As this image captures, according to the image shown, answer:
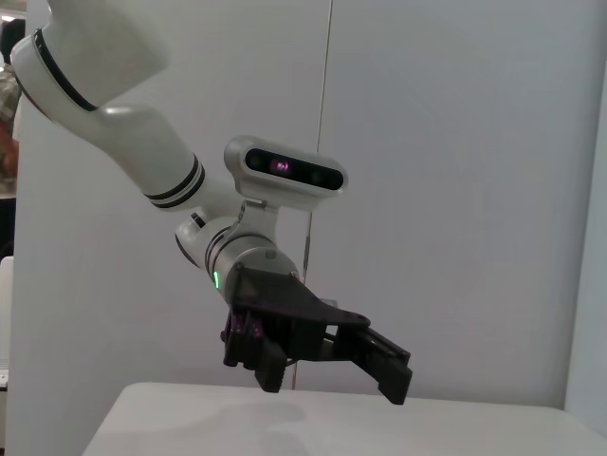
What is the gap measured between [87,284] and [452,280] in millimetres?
466

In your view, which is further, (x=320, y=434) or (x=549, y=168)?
(x=549, y=168)

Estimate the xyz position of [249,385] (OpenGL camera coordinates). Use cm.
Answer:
(-7.7, -20.0, -74.1)

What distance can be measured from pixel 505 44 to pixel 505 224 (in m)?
0.23

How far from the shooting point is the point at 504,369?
787 mm

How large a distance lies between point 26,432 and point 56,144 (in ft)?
1.18

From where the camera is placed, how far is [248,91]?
71.5cm

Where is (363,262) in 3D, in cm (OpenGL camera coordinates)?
(7.0, -4.3, -74.4)

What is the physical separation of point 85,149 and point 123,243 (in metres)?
0.12

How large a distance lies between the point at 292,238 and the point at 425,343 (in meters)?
0.23

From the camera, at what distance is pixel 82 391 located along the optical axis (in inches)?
28.47

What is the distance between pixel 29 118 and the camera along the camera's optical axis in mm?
688

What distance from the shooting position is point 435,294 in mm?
762

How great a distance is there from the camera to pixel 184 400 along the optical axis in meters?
0.67

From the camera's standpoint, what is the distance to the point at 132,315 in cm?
72.0

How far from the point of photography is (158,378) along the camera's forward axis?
732 mm

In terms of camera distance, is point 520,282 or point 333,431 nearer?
point 333,431

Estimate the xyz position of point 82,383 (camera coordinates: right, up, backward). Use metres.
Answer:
(-0.283, -0.191, -0.722)

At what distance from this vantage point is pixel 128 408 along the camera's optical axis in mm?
629

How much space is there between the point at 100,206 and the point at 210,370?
24.6 centimetres
